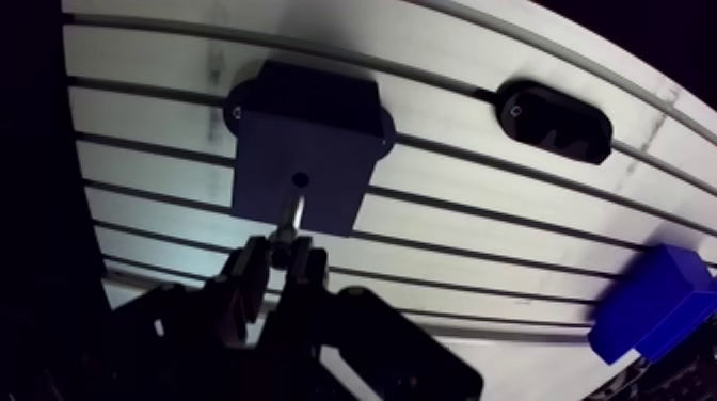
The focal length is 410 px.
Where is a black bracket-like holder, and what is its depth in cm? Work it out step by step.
Pixel: (309, 123)
Edge pixels: (235, 134), (375, 162)
Size in the image = sqrt((375 - 235)^2 + (162 - 134)^2) = 143 px
Physical size: about 7.5 cm
Distance = focal length * physical size / size in the image = 410 * 7.5 / 143 = 21.5 cm
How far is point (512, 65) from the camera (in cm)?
24.7
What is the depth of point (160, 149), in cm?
29.2
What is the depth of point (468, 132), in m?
0.283
